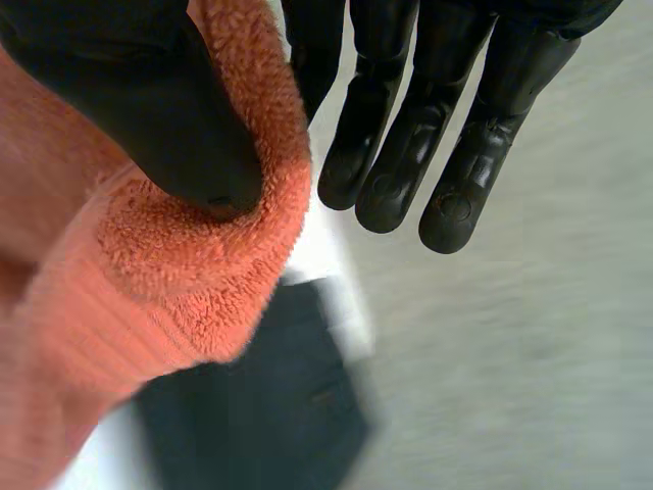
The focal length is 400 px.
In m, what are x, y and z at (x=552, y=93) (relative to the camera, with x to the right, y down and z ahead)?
(0.297, -0.192, 0.515)

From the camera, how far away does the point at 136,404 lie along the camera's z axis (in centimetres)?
26.2

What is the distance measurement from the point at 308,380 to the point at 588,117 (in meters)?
0.47

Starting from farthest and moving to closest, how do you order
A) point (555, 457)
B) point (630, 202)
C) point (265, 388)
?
point (555, 457)
point (630, 202)
point (265, 388)

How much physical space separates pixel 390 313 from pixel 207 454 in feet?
1.52

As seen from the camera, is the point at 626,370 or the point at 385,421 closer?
the point at 626,370

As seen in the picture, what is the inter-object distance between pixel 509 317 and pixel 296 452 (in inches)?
16.96

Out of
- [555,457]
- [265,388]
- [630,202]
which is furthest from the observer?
[555,457]

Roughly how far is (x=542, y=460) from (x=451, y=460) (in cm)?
15.0

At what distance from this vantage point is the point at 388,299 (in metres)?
0.68

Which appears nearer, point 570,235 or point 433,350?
point 570,235

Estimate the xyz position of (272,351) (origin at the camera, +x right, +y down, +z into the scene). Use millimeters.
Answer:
(-39, 86, 315)

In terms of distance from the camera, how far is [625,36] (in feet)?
1.55

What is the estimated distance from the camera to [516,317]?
61.2 centimetres

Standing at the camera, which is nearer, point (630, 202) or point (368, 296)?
point (630, 202)

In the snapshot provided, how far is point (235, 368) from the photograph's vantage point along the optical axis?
0.28 meters

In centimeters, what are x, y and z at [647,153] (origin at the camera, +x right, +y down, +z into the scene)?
(40.4, -11.0, 49.6)

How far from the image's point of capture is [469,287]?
62.5 cm

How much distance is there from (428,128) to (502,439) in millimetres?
717

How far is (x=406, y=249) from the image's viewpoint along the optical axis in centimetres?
64.6

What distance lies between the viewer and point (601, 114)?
1.647 feet

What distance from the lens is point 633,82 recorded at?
1.580ft

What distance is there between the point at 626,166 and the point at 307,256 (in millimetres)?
426
